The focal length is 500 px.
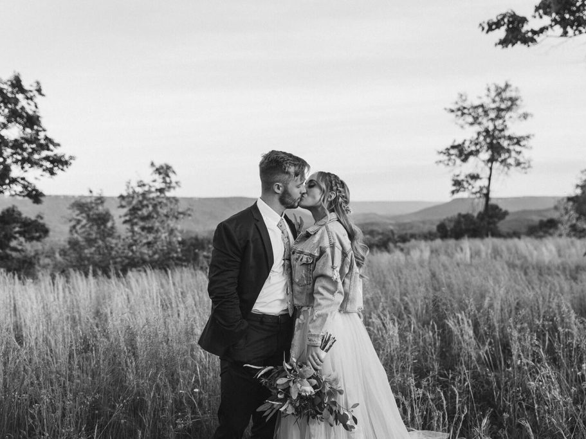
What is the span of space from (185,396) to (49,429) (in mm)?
1060

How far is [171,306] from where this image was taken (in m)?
7.05

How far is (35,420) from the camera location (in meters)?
3.80

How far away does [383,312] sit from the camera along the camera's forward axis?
6335 millimetres

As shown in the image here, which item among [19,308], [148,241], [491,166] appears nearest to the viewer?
[19,308]

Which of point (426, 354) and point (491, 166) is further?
point (491, 166)

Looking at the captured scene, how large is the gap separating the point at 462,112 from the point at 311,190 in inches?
1041

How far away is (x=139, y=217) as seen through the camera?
13.2 metres

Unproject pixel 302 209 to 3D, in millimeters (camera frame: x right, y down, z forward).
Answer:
(66, -66, 3385)

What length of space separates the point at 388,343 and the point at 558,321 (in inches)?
84.9

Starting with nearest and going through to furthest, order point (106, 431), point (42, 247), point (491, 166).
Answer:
point (106, 431) < point (42, 247) < point (491, 166)

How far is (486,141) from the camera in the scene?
87.2 ft

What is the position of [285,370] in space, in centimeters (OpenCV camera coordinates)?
(-4, 82, 268)

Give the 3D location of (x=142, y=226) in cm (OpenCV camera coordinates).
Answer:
(-402, 19, 1324)

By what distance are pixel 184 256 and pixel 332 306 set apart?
11.0m

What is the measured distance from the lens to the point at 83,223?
1674cm

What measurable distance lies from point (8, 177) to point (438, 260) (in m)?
13.1

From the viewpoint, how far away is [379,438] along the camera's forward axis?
303cm

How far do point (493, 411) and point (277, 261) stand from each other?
9.10 feet

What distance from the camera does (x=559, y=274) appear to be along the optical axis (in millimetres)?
9122

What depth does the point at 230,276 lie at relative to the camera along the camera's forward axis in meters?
2.82

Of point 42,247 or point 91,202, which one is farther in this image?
point 42,247

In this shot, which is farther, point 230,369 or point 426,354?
point 426,354
